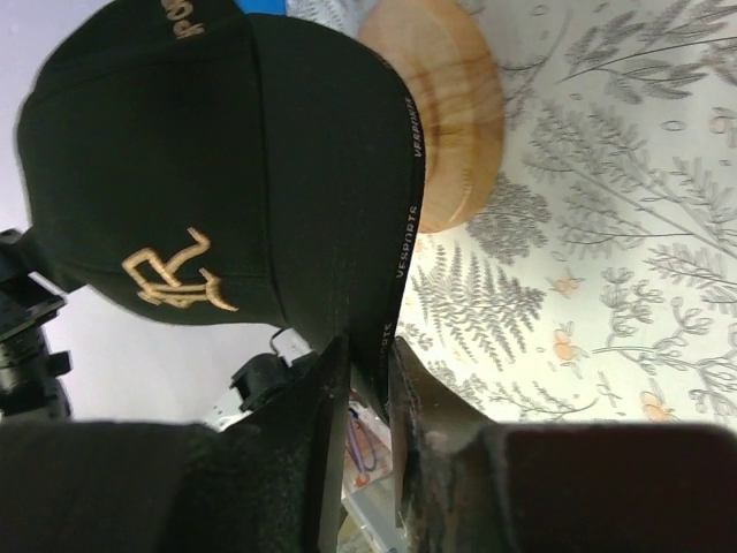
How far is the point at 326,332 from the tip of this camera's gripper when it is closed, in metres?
0.019

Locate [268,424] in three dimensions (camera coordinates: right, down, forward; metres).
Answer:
(-0.018, 0.025, 0.077)

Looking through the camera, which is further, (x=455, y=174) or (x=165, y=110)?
(x=455, y=174)

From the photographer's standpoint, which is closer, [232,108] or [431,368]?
[232,108]

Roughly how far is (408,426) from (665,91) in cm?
17.8

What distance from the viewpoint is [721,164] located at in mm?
168

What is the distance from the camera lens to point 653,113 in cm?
18.3

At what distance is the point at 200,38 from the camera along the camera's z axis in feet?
0.603

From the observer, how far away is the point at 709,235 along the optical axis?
180 mm

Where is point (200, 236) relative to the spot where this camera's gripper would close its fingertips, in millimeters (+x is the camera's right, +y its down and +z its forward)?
(-69, -37, 35)

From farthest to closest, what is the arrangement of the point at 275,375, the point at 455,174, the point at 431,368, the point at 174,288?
the point at 275,375, the point at 431,368, the point at 455,174, the point at 174,288

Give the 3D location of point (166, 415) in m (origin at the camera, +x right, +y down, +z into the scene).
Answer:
(-0.426, 0.276, 0.926)

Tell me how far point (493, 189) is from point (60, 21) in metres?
0.793

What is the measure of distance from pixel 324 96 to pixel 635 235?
154 mm

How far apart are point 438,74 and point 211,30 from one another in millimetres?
120

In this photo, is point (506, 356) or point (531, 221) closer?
point (531, 221)

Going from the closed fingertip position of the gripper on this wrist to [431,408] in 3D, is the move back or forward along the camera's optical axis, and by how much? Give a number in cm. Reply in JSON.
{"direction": "back", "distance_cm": 6.4}

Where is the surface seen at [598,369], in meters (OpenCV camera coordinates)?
(0.128, 0.050, 0.254)

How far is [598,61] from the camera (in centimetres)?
19.6

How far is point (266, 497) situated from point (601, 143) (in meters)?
0.216

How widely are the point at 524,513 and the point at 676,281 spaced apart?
20.9 cm

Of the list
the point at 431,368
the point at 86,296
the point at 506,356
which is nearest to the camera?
the point at 506,356

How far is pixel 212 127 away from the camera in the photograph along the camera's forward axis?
17.7cm

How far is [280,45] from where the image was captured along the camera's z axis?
172 mm

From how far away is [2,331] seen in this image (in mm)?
372

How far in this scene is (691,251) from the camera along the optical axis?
0.188 metres

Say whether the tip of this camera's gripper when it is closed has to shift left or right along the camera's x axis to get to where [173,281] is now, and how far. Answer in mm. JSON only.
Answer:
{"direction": "left", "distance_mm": 85}
